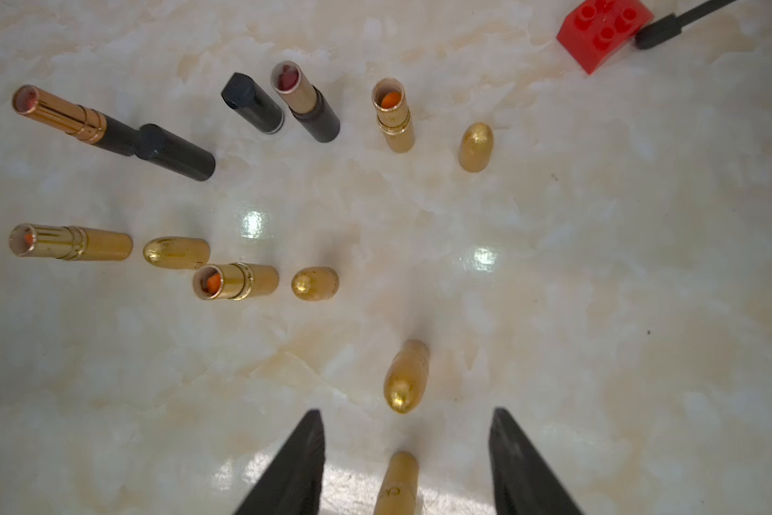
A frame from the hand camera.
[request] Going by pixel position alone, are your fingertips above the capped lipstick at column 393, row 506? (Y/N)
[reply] Y
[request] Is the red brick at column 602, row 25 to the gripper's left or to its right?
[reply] Right
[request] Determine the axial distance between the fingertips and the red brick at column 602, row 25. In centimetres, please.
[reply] 18.1 centimetres
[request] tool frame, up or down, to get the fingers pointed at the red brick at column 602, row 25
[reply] Up
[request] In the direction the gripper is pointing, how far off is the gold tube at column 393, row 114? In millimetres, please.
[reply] 121 millimetres
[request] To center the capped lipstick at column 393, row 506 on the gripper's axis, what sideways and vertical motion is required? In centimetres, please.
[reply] Left by 0.7 centimetres, down by 9.8 centimetres
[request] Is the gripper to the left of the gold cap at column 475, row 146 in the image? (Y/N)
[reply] Y
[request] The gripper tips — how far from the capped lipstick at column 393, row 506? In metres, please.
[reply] 0.104 metres
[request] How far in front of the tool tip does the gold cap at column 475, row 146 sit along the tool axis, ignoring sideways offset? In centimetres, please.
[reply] 13.4 centimetres
